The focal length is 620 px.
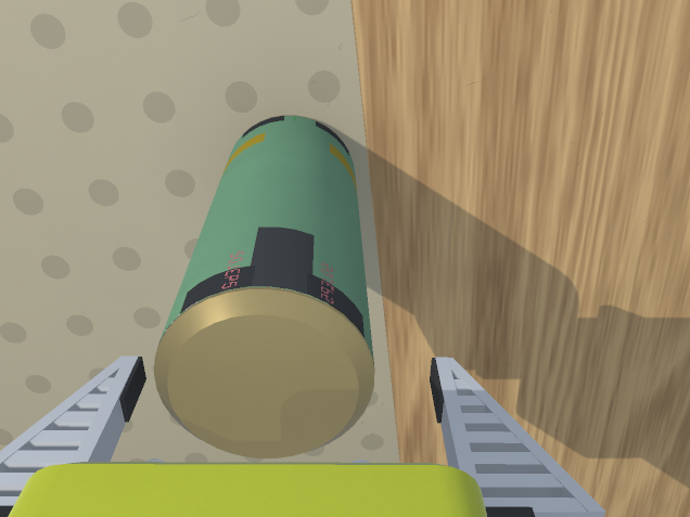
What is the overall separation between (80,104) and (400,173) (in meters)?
0.132

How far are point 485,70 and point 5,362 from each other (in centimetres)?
26.6

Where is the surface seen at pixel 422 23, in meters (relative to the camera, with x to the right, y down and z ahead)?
(0.029, -0.089, 0.233)

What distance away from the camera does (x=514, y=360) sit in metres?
0.317

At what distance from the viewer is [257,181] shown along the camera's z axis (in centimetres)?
18.9

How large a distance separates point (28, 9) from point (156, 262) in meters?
0.113

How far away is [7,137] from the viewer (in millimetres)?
251

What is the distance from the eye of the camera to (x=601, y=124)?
25.5 centimetres

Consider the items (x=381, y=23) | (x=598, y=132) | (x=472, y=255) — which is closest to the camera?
(x=381, y=23)

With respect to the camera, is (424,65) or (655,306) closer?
(424,65)

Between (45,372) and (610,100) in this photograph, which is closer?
(610,100)

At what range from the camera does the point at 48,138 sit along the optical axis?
25.2 cm

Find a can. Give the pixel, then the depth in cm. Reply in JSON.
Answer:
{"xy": [273, 300], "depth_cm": 13.6}

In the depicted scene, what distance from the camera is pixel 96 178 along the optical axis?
0.261 m

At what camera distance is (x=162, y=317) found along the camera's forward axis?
0.298m

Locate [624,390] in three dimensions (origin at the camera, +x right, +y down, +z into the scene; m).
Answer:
(0.149, 0.071, 0.330)

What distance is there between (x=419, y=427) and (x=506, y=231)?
0.126 metres

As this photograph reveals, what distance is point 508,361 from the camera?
1.042 ft
